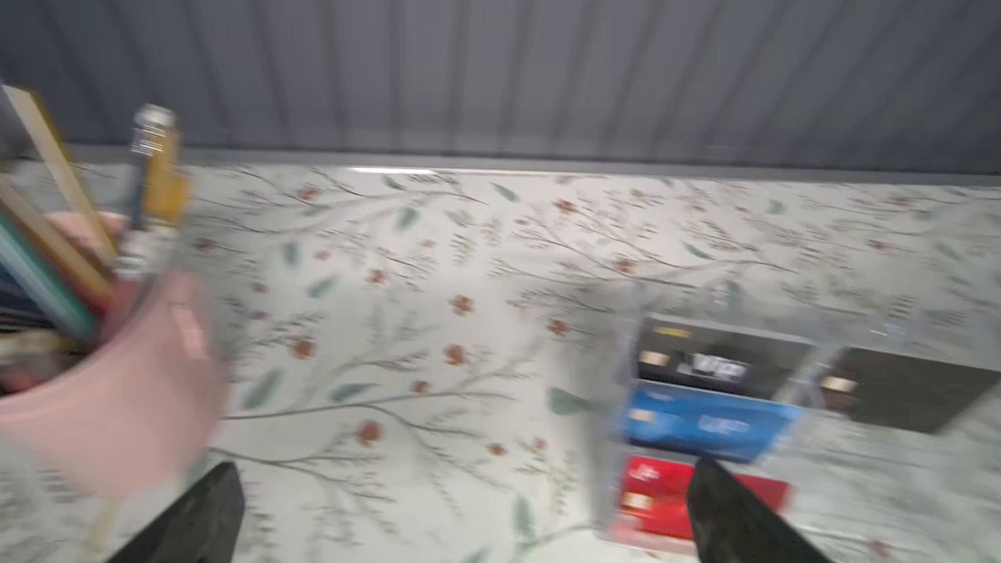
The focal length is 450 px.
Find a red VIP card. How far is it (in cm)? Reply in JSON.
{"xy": [655, 480], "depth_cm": 23.9}
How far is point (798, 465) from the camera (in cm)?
28.8
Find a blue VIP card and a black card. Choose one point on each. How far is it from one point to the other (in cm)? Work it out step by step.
Blue VIP card: pixel (677, 419), depth ≈ 24.4 cm
Black card: pixel (899, 391), depth ≈ 24.4 cm
Difference in the image plane ≈ 12.2 cm
Depth difference = 24.4 - 24.4 = 0.0 cm
Straight-line distance = sqrt(difference in the image plane^2 + depth difference^2) = sqrt(12.2^2 + 0.0^2) = 12.2 cm
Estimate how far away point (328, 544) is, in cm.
24.2
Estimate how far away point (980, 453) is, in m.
0.304
